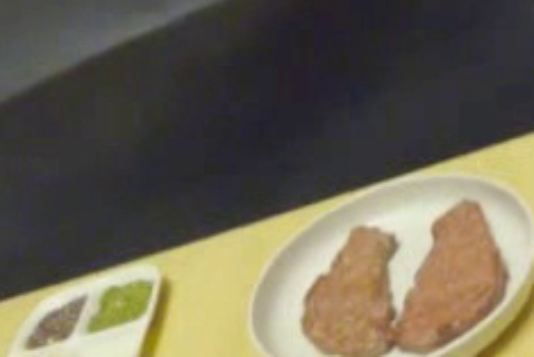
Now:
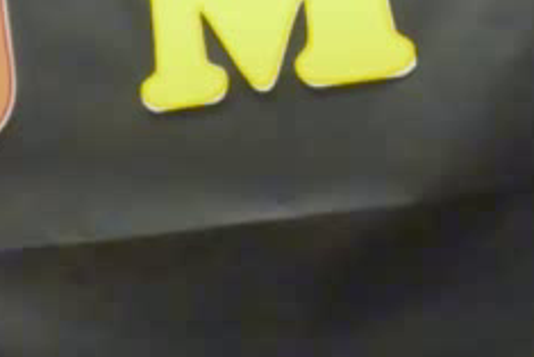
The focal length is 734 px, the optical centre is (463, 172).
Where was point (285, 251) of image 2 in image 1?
[168, 72]
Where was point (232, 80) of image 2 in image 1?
out of view
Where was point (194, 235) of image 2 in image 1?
[59, 81]
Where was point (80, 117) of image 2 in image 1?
out of view
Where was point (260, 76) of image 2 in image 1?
out of view
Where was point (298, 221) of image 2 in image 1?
[173, 31]
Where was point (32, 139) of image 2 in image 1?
out of view
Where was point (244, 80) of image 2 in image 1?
out of view
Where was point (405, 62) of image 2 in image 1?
out of view
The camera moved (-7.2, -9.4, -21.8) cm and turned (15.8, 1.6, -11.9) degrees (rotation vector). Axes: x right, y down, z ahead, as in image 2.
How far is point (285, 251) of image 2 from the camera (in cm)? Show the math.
In image 1: (168, 72)
Lens distortion: too large to triangulate
Depth by eye: about 87.8 cm
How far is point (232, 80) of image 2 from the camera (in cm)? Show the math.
In image 1: out of view, so can't triangulate
Depth by eye: about 85.3 cm
